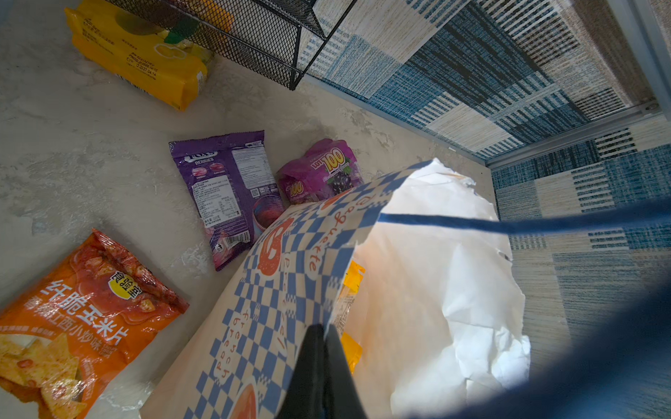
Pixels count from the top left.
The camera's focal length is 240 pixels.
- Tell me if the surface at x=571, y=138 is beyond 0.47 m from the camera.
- yes
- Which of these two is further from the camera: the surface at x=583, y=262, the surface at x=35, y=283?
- the surface at x=583, y=262
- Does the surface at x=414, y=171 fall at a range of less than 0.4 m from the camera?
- yes
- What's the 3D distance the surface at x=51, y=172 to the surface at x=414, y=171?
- 0.39 m
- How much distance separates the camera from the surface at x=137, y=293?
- 0.26 m
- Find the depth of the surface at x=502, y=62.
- 0.51 m
